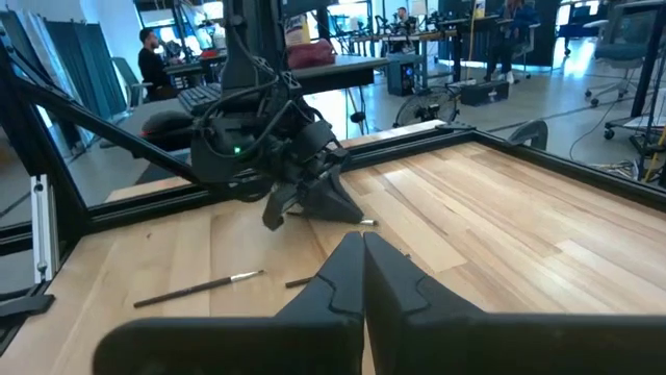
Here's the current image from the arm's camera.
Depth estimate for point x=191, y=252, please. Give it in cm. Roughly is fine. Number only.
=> 44
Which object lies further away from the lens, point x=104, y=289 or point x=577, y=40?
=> point x=577, y=40
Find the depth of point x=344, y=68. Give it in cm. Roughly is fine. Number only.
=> 95
